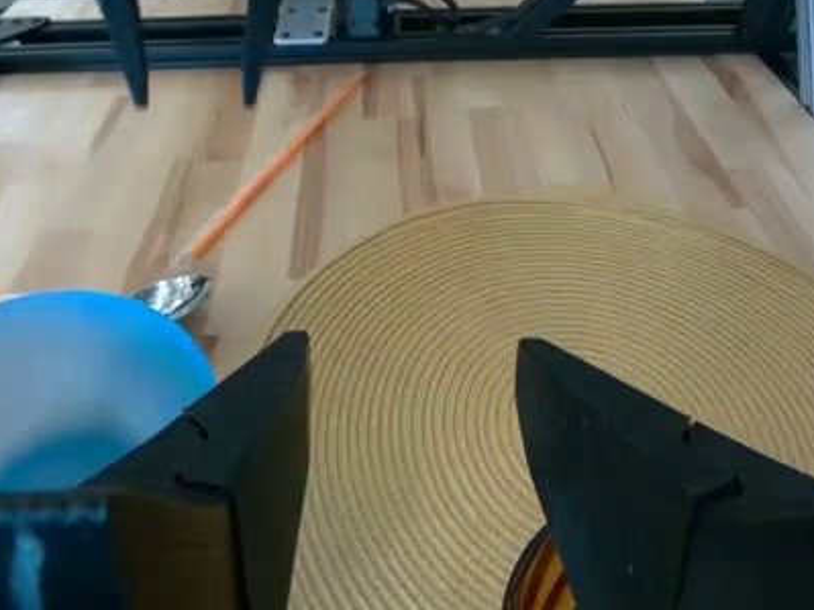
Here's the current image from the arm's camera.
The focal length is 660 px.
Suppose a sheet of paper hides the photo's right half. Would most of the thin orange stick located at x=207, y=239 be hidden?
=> no
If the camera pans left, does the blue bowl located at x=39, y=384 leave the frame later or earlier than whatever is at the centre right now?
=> later
